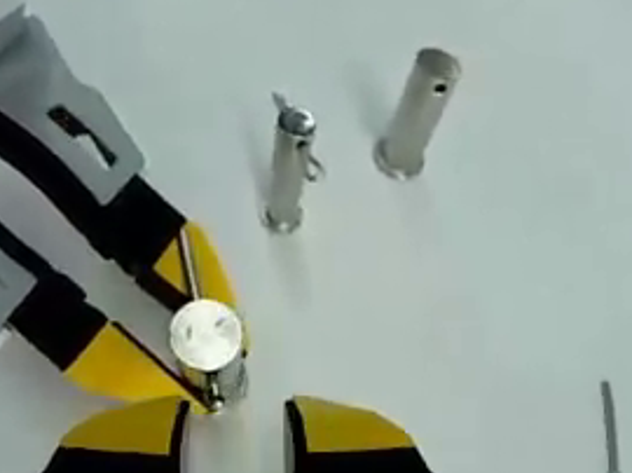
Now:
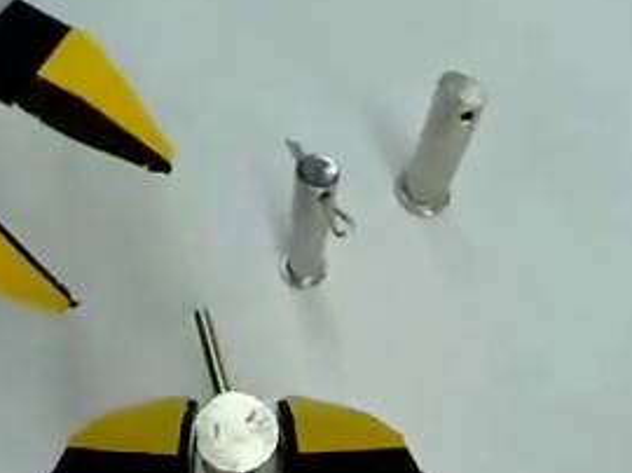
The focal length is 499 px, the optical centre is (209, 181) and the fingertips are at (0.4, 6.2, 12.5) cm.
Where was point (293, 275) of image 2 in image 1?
[271, 220]
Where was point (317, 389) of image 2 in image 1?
[289, 330]
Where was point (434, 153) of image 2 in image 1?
[410, 121]
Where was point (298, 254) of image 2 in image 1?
[277, 202]
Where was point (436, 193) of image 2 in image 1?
[411, 159]
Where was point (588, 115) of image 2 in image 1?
[567, 106]
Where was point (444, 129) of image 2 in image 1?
[420, 98]
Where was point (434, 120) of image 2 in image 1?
[411, 89]
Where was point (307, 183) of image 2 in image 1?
[287, 132]
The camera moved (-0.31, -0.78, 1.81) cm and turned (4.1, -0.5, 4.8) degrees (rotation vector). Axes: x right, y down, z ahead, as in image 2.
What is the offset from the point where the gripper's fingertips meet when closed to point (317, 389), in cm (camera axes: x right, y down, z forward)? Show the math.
Match in image 1: (289, 330)
Lens distortion: too large to triangulate
Depth by eye: about 16.5 cm
Right of the camera: about 3.9 cm
Down from the camera: about 7.5 cm
From the fingertips = (right, down, depth) - fingertips = (3.9, 7.5, 16.5) - (0.4, 6.2, 12.5) = (3.5, 1.3, 4.0) cm
Between the fingers? no
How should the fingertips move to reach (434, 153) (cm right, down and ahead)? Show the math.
Match in image 1: (410, 121)
Lens distortion: too large to triangulate
Depth by eye: about 18.1 cm
Right of the camera: about 8.8 cm
Down from the camera: about -1.1 cm
From the fingertips = (right, down, depth) - fingertips = (8.8, -1.1, 18.1) - (0.4, 6.2, 12.5) = (8.4, -7.3, 5.6) cm
Between the fingers? no
